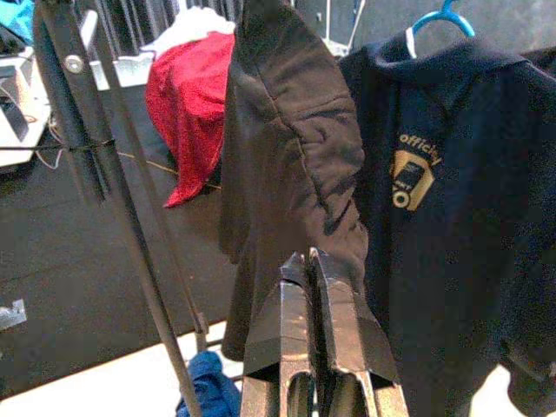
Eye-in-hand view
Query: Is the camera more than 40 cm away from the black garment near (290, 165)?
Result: No
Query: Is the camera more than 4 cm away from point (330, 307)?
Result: Yes
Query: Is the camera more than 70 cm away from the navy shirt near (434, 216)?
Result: No
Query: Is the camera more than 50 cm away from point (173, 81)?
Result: Yes
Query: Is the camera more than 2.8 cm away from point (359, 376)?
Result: Yes
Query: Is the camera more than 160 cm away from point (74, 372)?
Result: No
